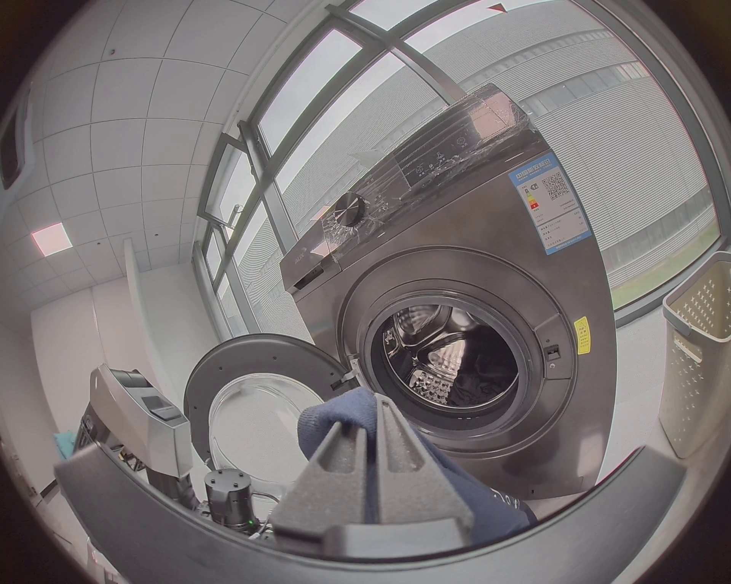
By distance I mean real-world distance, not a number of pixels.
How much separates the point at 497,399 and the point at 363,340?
31.1cm

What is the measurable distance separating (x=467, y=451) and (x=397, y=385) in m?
0.223

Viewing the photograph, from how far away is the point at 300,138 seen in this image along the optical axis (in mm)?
1315

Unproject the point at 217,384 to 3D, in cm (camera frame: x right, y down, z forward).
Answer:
(-32.8, 20.7, 34.6)

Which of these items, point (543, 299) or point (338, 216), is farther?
point (338, 216)

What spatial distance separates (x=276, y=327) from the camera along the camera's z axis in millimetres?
2095

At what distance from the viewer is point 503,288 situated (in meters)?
0.235

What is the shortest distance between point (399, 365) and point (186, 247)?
433.0cm

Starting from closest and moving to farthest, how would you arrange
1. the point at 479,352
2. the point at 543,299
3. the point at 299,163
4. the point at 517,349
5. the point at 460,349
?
the point at 543,299 → the point at 517,349 → the point at 479,352 → the point at 460,349 → the point at 299,163

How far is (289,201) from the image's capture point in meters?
1.561

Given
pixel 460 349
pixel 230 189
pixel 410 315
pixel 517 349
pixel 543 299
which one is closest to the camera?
pixel 543 299

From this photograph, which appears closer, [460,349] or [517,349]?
[517,349]

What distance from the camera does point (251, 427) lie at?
0.322 m

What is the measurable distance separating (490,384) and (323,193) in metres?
1.462

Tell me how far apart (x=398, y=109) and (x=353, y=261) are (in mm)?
1149

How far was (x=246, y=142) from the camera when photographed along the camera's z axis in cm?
152.6

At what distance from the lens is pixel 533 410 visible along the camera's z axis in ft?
0.763

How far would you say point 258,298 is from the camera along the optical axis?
222.4 cm

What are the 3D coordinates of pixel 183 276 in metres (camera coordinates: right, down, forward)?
(-3.589, -0.288, 3.023)

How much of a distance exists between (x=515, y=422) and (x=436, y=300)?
0.874ft

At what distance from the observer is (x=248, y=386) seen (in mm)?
360

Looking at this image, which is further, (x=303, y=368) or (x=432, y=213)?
(x=303, y=368)

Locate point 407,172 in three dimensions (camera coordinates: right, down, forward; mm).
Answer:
(59, -169, 253)
